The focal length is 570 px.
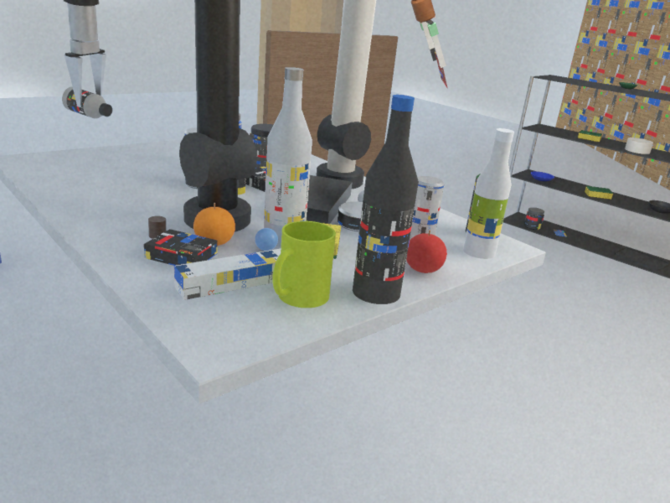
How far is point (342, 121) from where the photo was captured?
51.46 inches

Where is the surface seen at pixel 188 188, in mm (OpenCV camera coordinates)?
(-322, -139, 1259)

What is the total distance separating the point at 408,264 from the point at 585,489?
83.2 centimetres

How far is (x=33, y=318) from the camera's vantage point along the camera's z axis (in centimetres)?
184.2

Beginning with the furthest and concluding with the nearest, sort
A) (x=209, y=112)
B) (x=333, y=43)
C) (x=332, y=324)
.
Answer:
(x=333, y=43)
(x=209, y=112)
(x=332, y=324)

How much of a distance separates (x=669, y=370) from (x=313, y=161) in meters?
1.383

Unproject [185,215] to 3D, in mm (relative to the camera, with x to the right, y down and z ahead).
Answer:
(-276, -66, 1061)

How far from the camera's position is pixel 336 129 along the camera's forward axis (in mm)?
1313

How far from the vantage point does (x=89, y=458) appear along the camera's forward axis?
1.339 metres

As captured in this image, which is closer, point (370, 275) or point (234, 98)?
point (370, 275)

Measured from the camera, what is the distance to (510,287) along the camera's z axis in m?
2.362

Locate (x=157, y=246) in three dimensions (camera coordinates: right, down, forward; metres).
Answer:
(-0.283, -0.009, 0.917)

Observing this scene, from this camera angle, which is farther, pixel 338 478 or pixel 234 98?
pixel 338 478

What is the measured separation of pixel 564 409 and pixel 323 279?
1163mm

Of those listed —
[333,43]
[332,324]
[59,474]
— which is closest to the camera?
[332,324]

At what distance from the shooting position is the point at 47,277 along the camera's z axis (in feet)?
6.857

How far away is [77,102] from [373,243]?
0.909 meters

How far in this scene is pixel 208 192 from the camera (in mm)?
1041

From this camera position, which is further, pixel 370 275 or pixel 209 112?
pixel 209 112

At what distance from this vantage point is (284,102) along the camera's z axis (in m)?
0.947

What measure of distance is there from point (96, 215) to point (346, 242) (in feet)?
1.544

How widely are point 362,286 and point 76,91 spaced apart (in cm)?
90.1

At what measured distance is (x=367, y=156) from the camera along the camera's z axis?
9.267 ft
